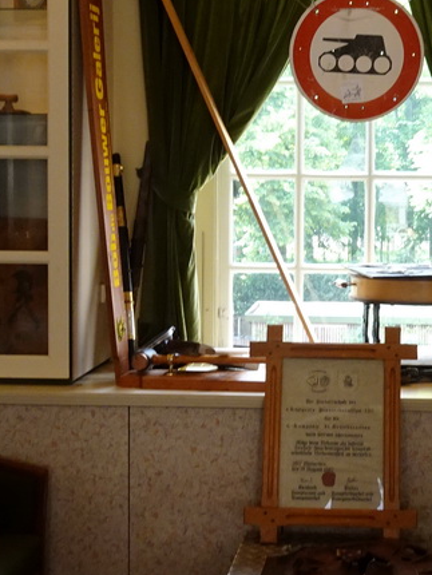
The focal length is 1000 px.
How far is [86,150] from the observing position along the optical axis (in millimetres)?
3889

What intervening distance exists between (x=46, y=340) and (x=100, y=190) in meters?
0.60

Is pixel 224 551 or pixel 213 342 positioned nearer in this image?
pixel 224 551

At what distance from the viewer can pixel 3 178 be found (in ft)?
12.6

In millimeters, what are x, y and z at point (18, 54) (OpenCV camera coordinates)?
(-731, -870, 3786)

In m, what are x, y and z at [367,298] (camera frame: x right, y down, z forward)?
(0.56, 0.04, 3.67)

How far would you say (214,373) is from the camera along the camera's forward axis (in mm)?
3867

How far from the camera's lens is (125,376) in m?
3.82

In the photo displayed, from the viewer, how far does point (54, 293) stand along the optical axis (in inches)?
149

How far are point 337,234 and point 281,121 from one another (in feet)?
1.80

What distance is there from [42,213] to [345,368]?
1265mm

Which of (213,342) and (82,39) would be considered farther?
(213,342)

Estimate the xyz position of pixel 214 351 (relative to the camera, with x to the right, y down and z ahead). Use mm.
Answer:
(-1, 254, 4095)

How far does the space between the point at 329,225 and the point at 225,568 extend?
1.48 meters

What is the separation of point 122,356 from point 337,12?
152cm

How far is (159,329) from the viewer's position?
4.30 meters

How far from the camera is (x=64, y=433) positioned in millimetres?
3770

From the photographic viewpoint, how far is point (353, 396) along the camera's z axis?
143 inches

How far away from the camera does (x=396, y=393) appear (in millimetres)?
3578

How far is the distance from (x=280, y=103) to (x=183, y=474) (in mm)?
1615
